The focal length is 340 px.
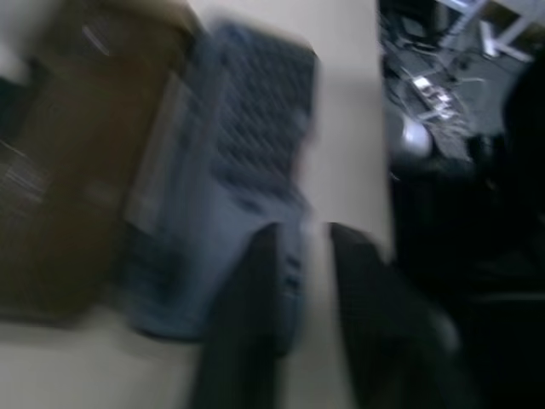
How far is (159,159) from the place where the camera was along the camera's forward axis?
0.18m

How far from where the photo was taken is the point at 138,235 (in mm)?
159

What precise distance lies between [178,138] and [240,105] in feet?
0.14

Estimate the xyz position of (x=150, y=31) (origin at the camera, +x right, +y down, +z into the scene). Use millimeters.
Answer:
(-77, -110, 208)

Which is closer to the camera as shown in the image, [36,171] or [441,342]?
[441,342]

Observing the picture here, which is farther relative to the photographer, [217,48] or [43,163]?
[217,48]

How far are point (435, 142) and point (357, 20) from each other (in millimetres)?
200

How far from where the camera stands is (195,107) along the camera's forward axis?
0.627 feet

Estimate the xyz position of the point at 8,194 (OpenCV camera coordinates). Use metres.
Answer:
(-0.121, -0.005, 0.151)

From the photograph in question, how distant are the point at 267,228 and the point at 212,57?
0.507 feet

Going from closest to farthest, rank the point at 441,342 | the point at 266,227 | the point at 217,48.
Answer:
the point at 441,342 < the point at 266,227 < the point at 217,48

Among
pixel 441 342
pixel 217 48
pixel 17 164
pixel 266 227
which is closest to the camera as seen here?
pixel 441 342

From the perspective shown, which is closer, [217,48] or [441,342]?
[441,342]

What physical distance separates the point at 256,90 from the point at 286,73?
2.8 cm

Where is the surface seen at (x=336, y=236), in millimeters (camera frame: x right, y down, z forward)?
(17, 8, 87)

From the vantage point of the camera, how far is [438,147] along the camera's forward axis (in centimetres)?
42.3

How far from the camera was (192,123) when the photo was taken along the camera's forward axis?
18.6 cm

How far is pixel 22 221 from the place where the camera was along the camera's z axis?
0.484 ft

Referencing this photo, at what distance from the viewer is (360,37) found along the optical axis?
0.29 metres

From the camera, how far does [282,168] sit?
0.19 m

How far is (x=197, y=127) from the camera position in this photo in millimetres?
184

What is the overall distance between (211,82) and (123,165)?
72 mm

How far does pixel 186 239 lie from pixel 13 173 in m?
0.09
